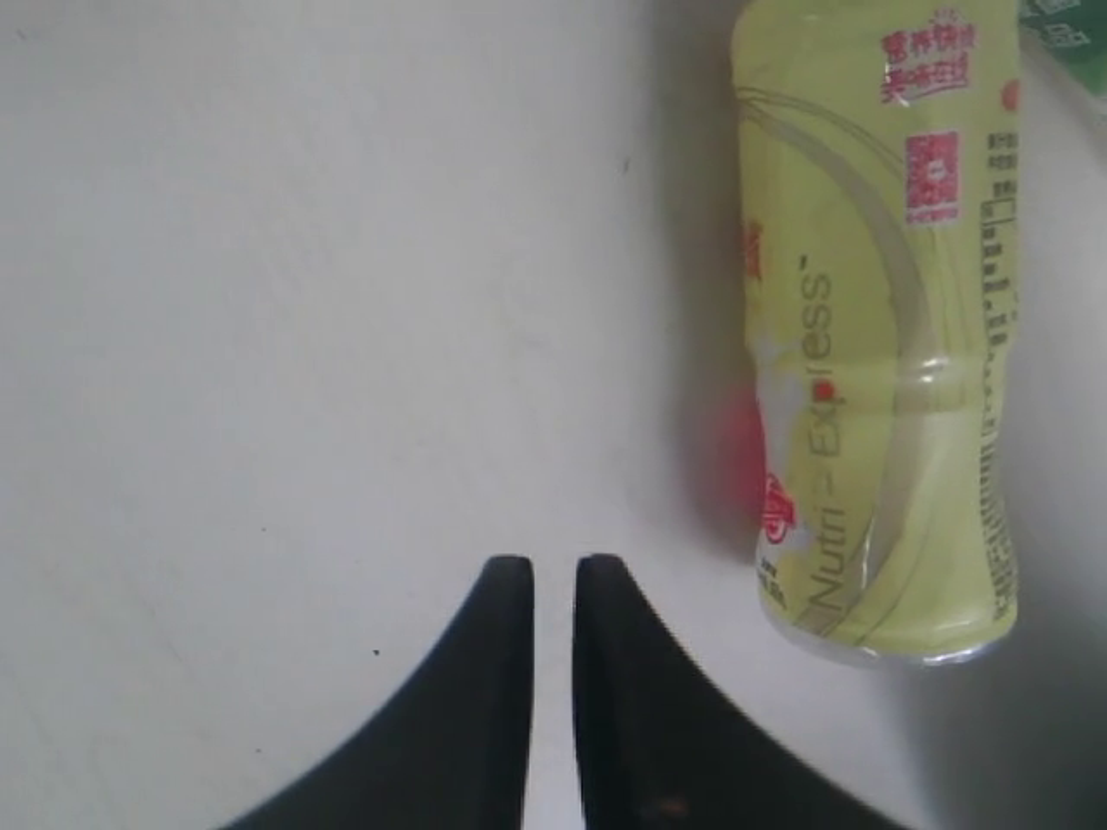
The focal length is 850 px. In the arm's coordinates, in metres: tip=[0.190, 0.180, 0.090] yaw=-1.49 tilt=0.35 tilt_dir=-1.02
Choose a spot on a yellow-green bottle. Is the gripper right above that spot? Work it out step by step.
Yellow-green bottle: at (874, 331)
Going straight down, the gripper lands at: (419, 428)
Error right in the picture ~ 0.093 m
Error up in the picture ~ 0.032 m
Picture right, in the arm's axes = (cos(yaw), sin(yaw)) = (cos(-1.49), sin(-1.49)) = (0.081, -0.997)
Picture up, in the arm's axes = (-sin(yaw), cos(yaw)) = (0.997, 0.081)
Move = error right * picture right + error up * picture up = 0.093 * (0.081, -0.997) + 0.032 * (0.997, 0.081) = (0.039, -0.090) m
New position = tip + move = (0.190, 0.180) + (0.039, -0.090) = (0.229, 0.090) m
Distance to move = sqrt(0.039**2 + (-0.090)**2) = 0.098 m
Lined up (within 0.02 m)? 0.098 >= 0.02, so no
